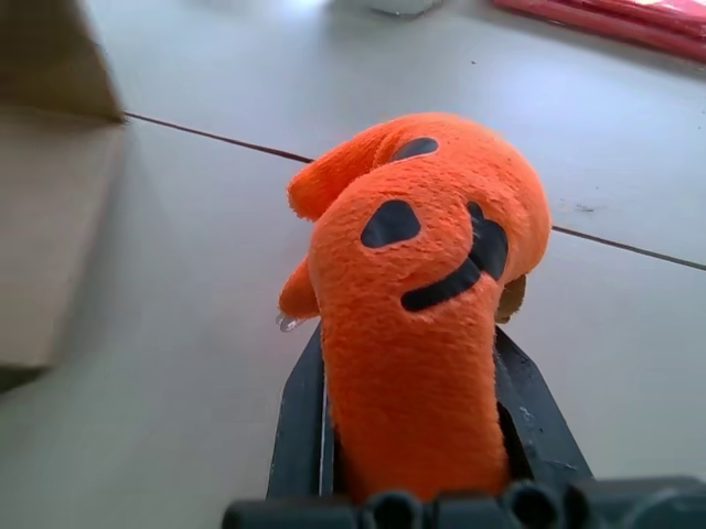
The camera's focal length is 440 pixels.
Q: How far is the spot at (76,348) located from the orange plush toy @ (426,287)?
A: 11.4 cm
Q: In terms of distance from the camera, does the spot at (172,309) exceed the orange plush toy @ (426,287)? Answer yes or no.
A: yes
Q: What's the z-distance of the spot at (670,254) from the camera?
A: 16.5 cm
Q: Farther one, the spot at (591,204) or the spot at (76,348)?
A: the spot at (591,204)
Q: What depth would a depth sensor at the camera report for the spot at (487,241)?
A: 6.7 cm
